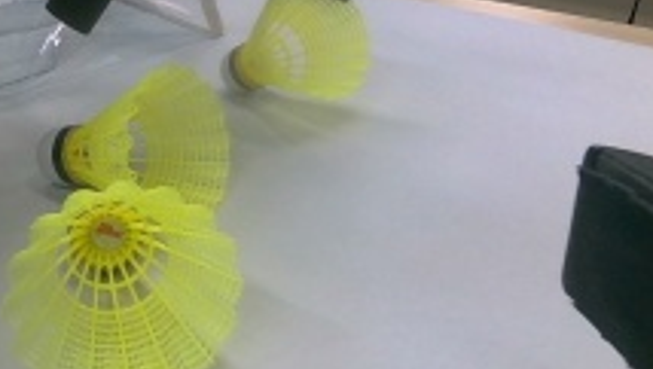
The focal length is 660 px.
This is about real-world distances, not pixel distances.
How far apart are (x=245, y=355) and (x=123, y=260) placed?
55mm

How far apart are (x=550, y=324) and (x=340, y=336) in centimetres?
6.5

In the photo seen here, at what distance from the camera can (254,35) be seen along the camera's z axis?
349 millimetres

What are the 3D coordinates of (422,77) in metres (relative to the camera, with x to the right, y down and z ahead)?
(0.053, -0.062, 0.394)

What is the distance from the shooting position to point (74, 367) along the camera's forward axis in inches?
7.32

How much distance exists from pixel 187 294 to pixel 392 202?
0.105m

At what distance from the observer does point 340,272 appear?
24.1 cm

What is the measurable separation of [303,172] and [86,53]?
0.206 metres

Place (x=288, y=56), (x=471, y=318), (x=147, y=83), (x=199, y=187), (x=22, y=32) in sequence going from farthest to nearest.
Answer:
(x=22, y=32)
(x=288, y=56)
(x=199, y=187)
(x=147, y=83)
(x=471, y=318)

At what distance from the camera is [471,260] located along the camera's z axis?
251mm

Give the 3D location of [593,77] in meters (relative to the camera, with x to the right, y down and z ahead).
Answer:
(0.146, -0.061, 0.399)

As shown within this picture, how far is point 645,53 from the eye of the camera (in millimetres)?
433

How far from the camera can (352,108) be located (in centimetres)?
35.8

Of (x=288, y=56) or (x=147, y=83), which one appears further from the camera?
(x=288, y=56)

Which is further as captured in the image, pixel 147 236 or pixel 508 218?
pixel 508 218

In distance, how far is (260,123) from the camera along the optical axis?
1.111ft

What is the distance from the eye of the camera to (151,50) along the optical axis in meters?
0.422

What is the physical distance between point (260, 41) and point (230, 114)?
4.2 cm

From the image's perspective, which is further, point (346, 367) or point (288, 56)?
point (288, 56)

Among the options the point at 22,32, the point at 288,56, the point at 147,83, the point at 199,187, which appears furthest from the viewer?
the point at 22,32

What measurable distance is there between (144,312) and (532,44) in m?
0.326

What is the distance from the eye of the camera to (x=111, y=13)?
0.489m

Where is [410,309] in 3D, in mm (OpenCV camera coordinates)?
(26, 40, 227)
